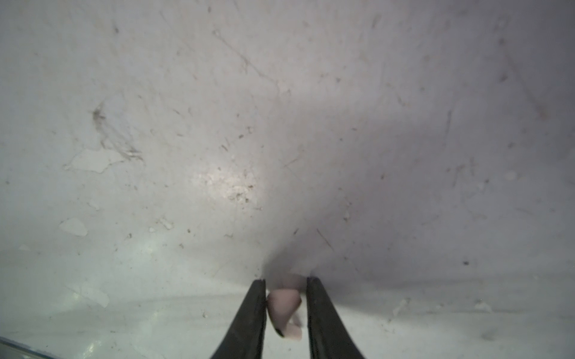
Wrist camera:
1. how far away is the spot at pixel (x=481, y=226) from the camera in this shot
Approx. 3.0 inches
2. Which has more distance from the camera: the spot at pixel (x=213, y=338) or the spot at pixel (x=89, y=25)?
The spot at pixel (x=213, y=338)
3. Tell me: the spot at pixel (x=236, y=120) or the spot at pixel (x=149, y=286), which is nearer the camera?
The spot at pixel (x=236, y=120)
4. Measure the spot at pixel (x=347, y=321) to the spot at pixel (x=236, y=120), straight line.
Approx. 4.1 inches
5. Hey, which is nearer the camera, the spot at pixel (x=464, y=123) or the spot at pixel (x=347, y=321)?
The spot at pixel (x=464, y=123)
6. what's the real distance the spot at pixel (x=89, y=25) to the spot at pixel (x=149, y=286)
Approx. 4.6 inches
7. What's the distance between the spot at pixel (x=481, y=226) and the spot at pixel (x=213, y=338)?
Approx. 5.7 inches
